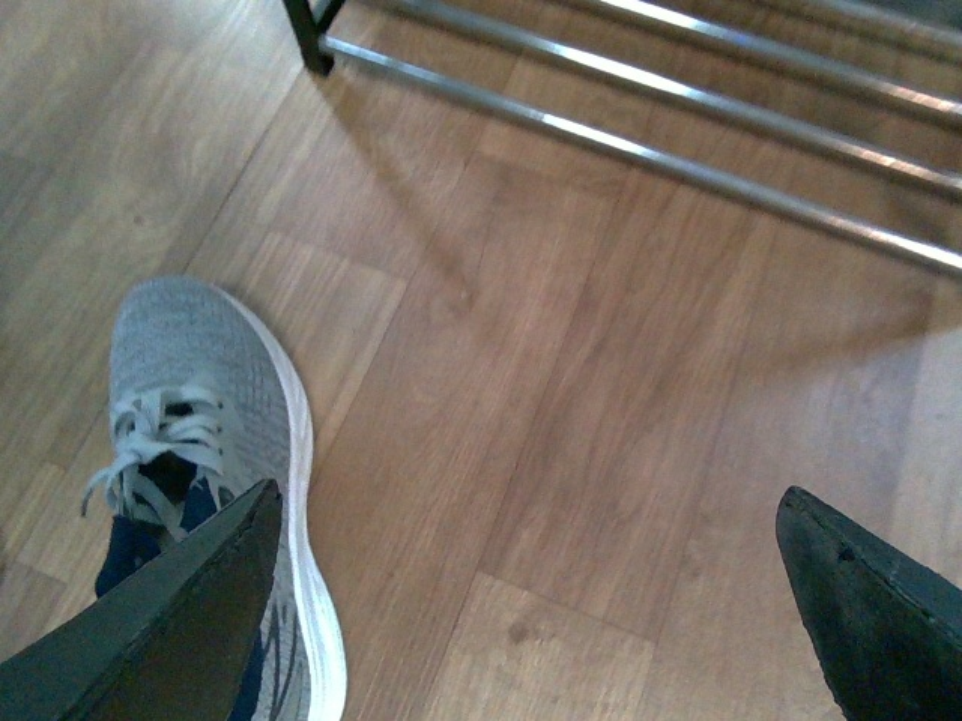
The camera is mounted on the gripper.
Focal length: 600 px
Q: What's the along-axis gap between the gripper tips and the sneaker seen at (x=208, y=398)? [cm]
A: About 18.3 centimeters.
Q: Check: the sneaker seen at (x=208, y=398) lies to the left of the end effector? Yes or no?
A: Yes.
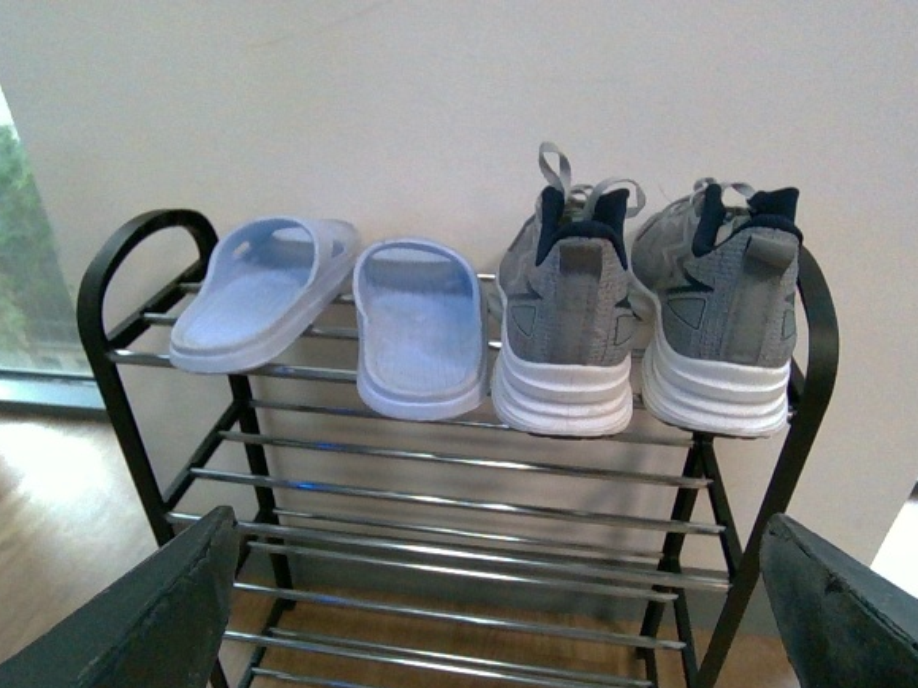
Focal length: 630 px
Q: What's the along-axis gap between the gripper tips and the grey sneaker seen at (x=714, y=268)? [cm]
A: About 22.7 centimeters.
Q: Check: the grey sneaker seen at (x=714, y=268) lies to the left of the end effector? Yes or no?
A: No.
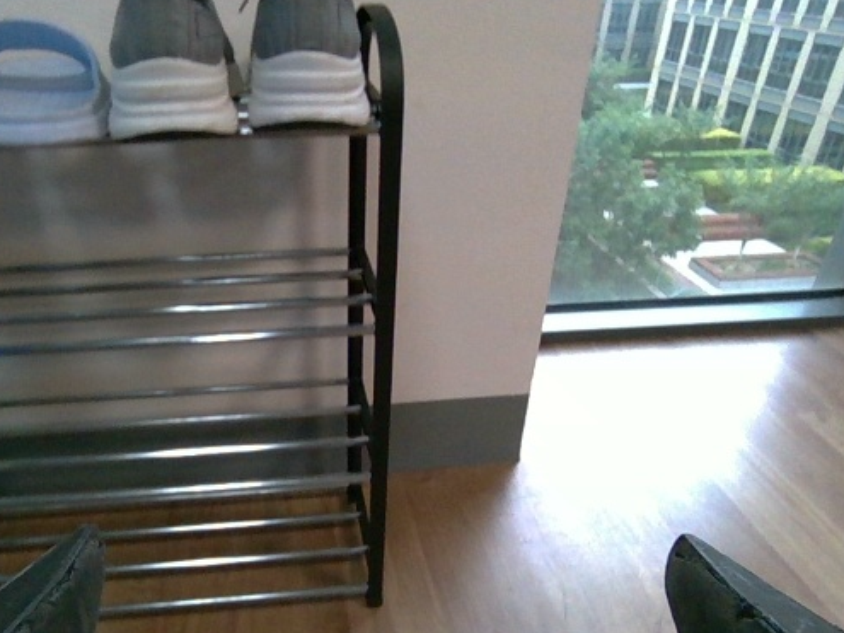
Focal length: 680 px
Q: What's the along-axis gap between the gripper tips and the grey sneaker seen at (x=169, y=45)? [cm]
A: About 39.9 centimeters.
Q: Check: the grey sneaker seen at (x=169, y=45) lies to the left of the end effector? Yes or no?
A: Yes.
